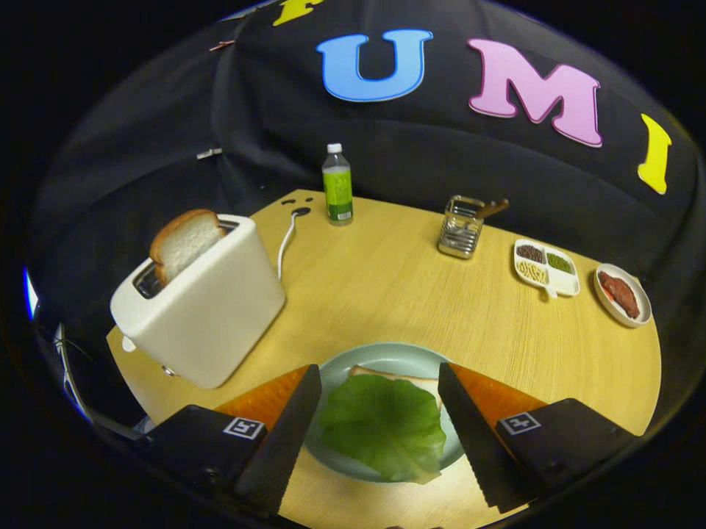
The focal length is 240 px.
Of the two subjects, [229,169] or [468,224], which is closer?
[468,224]

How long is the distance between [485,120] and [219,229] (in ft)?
2.006

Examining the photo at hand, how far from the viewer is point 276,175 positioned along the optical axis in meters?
0.854

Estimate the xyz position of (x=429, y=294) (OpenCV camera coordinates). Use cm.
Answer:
(12.6, 5.7, 38.6)

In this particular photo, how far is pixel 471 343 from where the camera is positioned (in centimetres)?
29.6

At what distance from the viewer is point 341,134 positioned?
63.2 centimetres

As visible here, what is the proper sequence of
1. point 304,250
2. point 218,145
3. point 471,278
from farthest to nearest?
point 218,145
point 304,250
point 471,278

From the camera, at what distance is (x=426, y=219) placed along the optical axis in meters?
0.609

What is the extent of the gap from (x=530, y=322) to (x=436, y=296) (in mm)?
174

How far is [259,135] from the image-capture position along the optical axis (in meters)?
0.748

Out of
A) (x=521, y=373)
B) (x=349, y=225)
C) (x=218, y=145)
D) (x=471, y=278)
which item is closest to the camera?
(x=521, y=373)

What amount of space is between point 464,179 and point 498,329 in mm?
460

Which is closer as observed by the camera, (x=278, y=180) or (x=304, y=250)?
(x=304, y=250)

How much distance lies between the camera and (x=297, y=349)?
0.316 meters

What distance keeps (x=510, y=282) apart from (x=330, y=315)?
33.9 centimetres

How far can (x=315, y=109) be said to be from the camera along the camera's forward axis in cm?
60.3

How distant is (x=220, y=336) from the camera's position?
0.838ft

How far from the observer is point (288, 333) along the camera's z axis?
1.117ft

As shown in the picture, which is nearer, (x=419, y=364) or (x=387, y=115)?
(x=419, y=364)

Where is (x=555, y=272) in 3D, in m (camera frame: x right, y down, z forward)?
(0.411, 0.013, 0.366)

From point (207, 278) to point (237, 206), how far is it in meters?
0.850

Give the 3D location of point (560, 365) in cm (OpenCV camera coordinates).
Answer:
(30.6, 17.3, 22.8)
